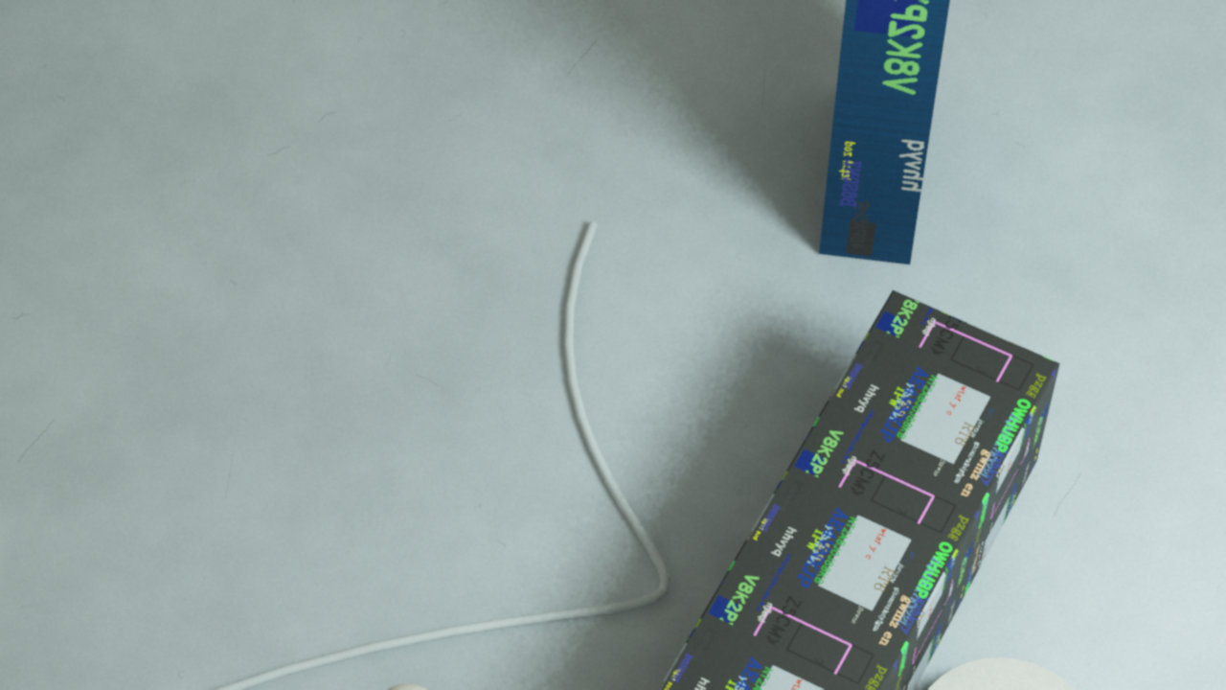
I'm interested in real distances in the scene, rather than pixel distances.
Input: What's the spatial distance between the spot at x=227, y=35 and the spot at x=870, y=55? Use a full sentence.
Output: The 3D distance between the spot at x=227, y=35 and the spot at x=870, y=55 comes to 0.295 metres.
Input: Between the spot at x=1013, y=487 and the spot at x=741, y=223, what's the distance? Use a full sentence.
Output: The real-world distance between the spot at x=1013, y=487 and the spot at x=741, y=223 is approximately 0.162 metres.
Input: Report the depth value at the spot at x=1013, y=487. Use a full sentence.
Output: Along the camera's viewing axis, the spot at x=1013, y=487 is 1.112 metres out.
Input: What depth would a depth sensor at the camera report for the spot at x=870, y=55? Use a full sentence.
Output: Relative to the camera, the spot at x=870, y=55 sits at a depth of 1.085 metres.
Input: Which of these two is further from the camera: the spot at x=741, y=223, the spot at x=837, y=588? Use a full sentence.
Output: Looking at the spot at x=741, y=223 and the spot at x=837, y=588, the one further back is the spot at x=741, y=223.
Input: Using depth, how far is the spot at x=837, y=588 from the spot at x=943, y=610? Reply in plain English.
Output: Straight-line distance, the spot at x=837, y=588 to the spot at x=943, y=610: 0.057 metres.
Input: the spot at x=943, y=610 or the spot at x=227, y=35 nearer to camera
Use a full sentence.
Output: In the comparison between the spot at x=943, y=610 and the spot at x=227, y=35, the closer to the camera is the spot at x=943, y=610.
